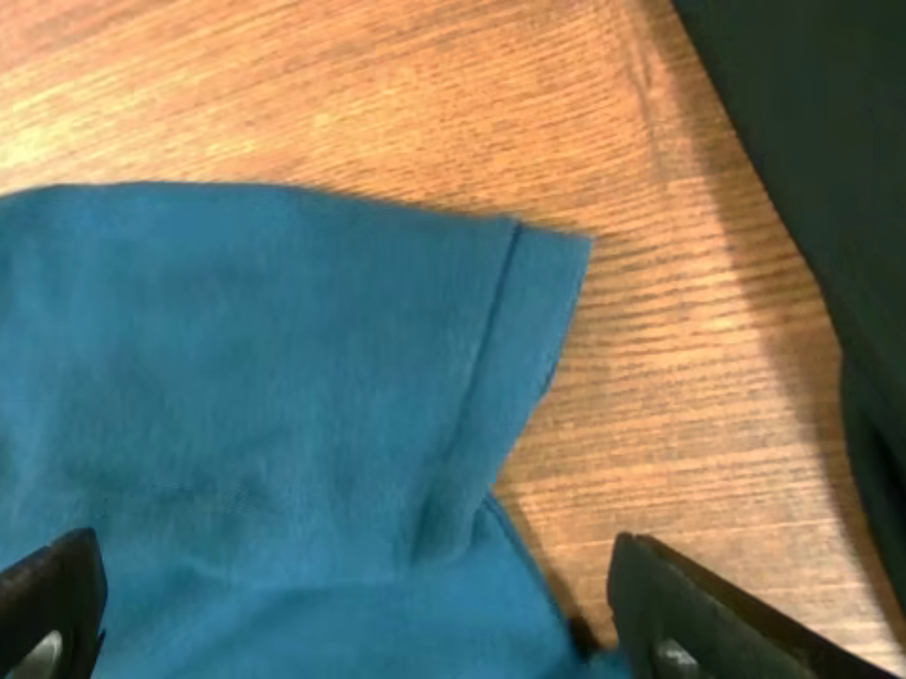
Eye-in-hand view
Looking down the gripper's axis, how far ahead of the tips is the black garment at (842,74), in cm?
8.4
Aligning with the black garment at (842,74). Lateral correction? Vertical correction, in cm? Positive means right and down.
(11.1, -6.8)
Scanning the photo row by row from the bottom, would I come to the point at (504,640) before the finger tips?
yes
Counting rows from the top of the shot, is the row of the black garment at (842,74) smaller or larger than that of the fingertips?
smaller
